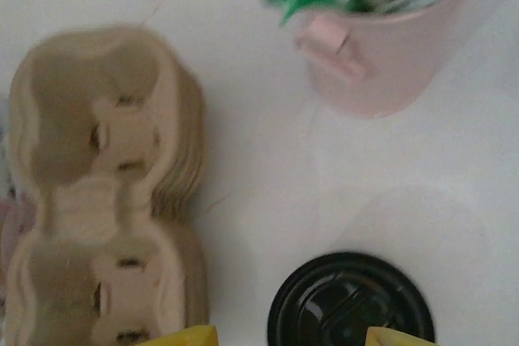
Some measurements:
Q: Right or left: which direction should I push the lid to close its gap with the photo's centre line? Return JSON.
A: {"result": "left"}
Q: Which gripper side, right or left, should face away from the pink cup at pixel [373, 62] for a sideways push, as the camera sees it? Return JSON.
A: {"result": "left"}
